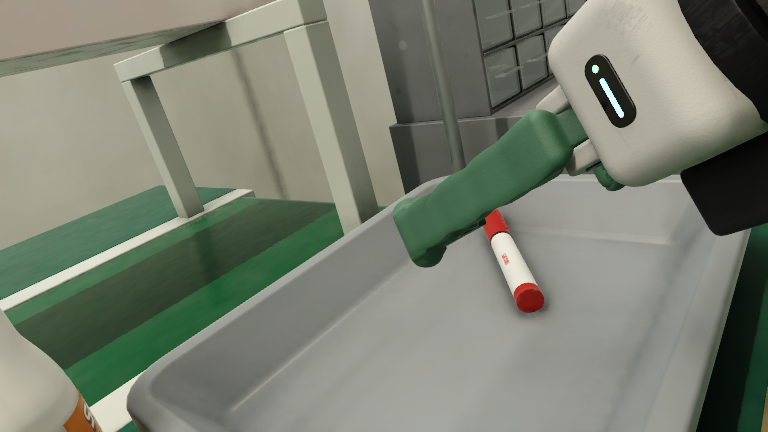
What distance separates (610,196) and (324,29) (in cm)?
27.3

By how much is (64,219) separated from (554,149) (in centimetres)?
178.6

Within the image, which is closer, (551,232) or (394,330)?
(394,330)

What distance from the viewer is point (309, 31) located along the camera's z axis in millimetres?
408

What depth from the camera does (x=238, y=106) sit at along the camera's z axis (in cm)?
199.8

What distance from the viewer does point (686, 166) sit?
0.115 meters

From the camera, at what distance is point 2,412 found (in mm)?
183

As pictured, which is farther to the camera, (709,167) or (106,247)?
(106,247)

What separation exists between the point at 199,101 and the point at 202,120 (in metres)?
0.072

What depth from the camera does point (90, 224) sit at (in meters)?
0.843

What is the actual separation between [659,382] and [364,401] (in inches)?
5.80

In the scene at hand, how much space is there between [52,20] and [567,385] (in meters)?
0.429

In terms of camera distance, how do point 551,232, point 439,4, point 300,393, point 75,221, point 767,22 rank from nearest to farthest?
point 767,22 → point 300,393 → point 551,232 → point 439,4 → point 75,221

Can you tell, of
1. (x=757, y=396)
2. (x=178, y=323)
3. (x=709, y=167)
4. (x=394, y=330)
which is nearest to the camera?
(x=709, y=167)

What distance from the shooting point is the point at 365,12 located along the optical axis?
58.39 inches

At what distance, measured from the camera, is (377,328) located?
32.9cm

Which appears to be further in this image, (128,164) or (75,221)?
(128,164)

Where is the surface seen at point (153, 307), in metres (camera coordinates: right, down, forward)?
(-0.223, 0.088, 0.467)

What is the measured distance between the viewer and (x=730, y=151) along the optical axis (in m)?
0.125

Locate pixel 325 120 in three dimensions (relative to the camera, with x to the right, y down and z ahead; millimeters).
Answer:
(-53, -86, 437)

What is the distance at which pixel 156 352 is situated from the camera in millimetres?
386

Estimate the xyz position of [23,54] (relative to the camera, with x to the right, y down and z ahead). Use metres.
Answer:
(-0.262, -0.117, 0.351)

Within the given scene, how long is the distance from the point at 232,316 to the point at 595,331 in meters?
0.222
